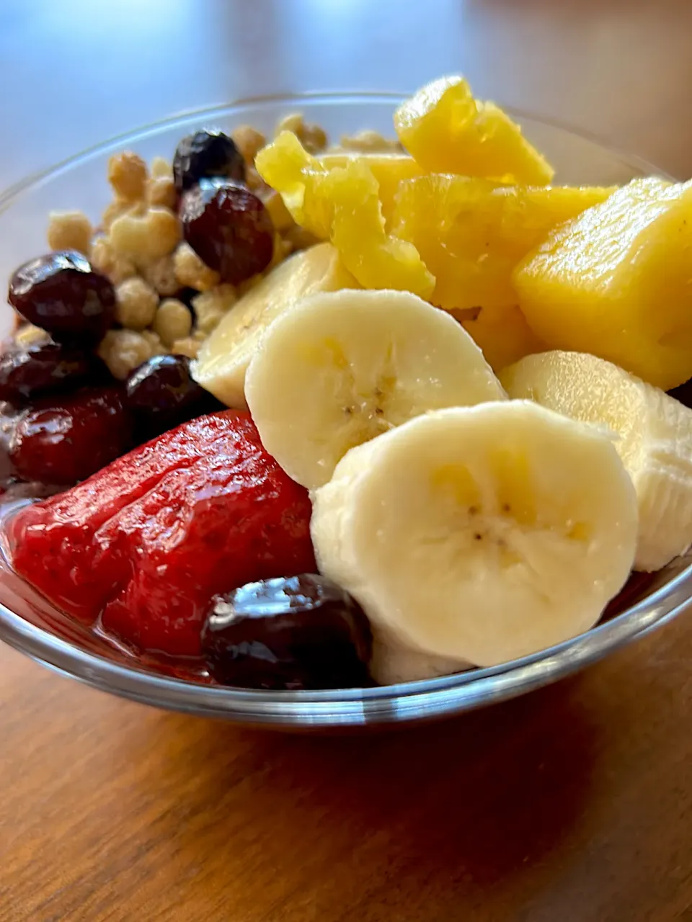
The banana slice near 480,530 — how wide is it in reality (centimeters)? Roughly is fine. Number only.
3
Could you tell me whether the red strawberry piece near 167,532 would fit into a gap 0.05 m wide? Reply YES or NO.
YES
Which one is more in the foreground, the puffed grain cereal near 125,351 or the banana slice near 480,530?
banana slice
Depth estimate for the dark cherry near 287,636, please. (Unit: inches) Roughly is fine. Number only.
5
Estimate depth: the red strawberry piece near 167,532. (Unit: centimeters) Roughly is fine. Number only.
14
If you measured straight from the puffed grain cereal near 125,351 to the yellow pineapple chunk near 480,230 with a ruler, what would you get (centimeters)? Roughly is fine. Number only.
5
